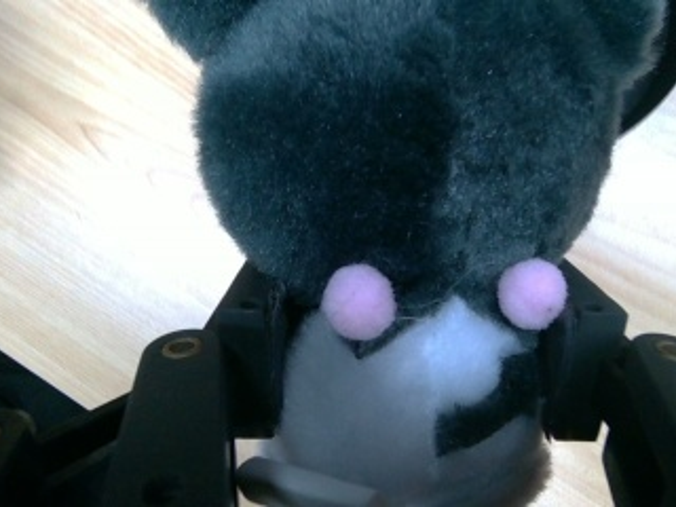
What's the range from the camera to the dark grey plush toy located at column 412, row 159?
6.5 centimeters
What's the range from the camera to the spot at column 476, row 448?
7.4 centimeters
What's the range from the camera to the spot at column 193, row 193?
26.1 centimeters
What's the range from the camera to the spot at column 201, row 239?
26.2 centimeters
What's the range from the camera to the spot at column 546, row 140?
6.4 centimeters
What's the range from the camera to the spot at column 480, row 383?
7.5 centimeters
